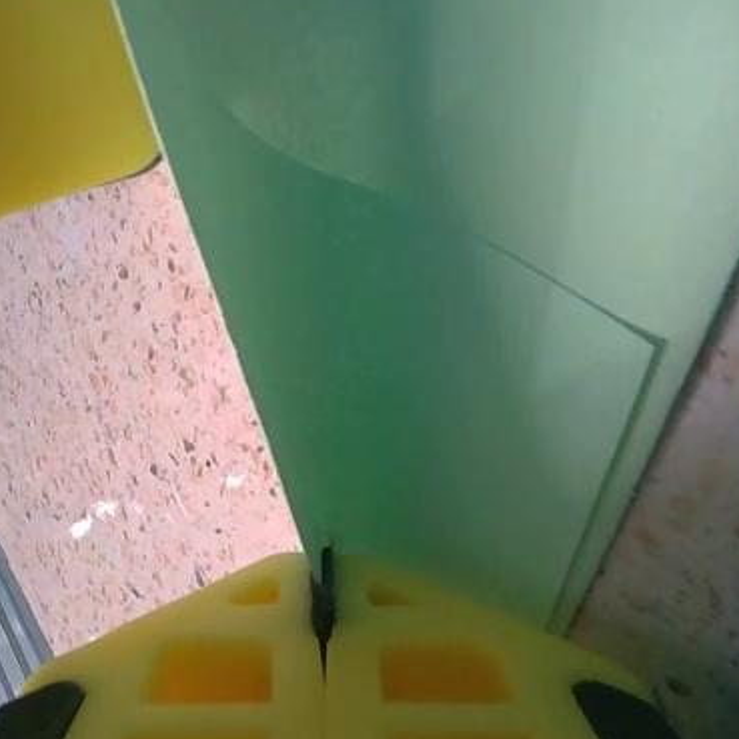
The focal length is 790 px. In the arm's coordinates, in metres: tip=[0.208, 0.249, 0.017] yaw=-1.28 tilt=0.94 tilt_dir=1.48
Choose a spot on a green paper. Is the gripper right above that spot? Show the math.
Green paper: pixel (479, 73)
Spot straight below the gripper: (390, 570)
Error right in the image ≈ 0.012 m
Error up in the image ≈ 0.060 m
Image right, in the arm's axes = (cos(yaw), sin(yaw)) = (cos(-1.28), sin(-1.28)) = (0.287, -0.958)
Image up, in the arm's axes = (-sin(yaw), cos(yaw)) = (0.958, 0.287)
Move = error right × image right + error up × image up = 0.012 × (0.287, -0.958) + 0.060 × (0.958, 0.287) = (0.061, 0.006) m
New position = tip + move = (0.208, 0.249) + (0.061, 0.006) = (0.269, 0.255) m
Length of the move = √(0.061² + 0.006²) = 0.061 m
Lined up (within 0.02 m)? 0.061 ≥ 0.02, so no
